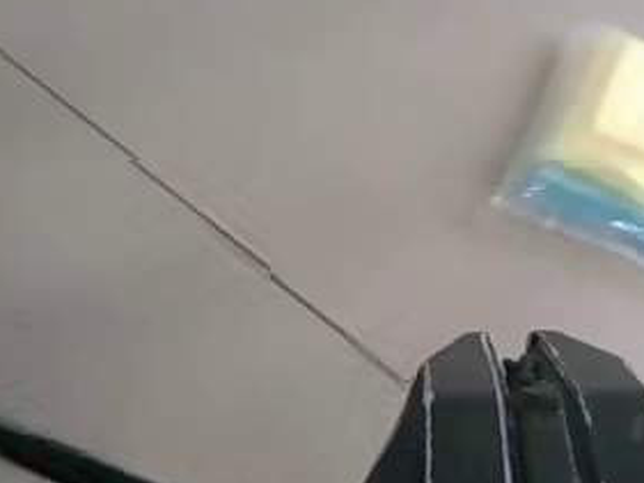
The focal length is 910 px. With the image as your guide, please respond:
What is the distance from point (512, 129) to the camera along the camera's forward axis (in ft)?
1.046

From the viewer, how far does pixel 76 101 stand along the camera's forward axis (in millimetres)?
285

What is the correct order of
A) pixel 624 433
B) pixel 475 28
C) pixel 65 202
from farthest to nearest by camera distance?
pixel 475 28, pixel 65 202, pixel 624 433

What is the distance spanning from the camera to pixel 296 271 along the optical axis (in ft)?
0.775

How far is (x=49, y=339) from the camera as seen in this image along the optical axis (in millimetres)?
202

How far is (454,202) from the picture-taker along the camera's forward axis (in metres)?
0.274

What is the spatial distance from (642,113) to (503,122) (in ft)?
0.166

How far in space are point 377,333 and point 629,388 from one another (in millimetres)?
147

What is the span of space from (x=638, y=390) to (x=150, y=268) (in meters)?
0.169

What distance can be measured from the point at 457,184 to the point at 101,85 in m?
0.117

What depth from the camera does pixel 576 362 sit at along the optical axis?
0.081 meters

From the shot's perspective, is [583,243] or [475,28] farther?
[475,28]

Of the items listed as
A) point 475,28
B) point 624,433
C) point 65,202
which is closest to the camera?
point 624,433

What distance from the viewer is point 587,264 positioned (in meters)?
0.259

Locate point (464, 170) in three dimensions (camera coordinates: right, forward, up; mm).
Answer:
(46, 290, 23)

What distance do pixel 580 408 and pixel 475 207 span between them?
0.206 m

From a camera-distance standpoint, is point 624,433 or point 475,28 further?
point 475,28

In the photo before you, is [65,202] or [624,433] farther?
[65,202]

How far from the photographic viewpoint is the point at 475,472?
6.7 cm

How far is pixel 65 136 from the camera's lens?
0.883ft

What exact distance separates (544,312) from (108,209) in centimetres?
11.9

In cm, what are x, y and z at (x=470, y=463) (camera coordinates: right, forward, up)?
(1.1, 6.8, -1.7)

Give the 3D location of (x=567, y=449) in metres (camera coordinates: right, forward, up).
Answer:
(0.019, 0.068, -0.016)
